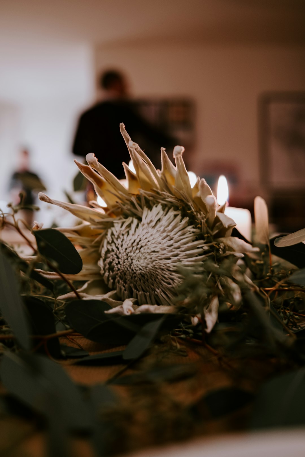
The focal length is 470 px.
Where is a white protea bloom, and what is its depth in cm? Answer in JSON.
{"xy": [143, 232], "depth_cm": 37.8}
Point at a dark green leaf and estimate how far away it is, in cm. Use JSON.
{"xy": [129, 327], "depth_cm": 31.7}
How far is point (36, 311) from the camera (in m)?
0.322
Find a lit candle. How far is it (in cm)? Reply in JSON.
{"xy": [234, 212], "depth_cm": 51.1}
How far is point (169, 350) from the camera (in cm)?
32.4
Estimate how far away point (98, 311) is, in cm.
34.4
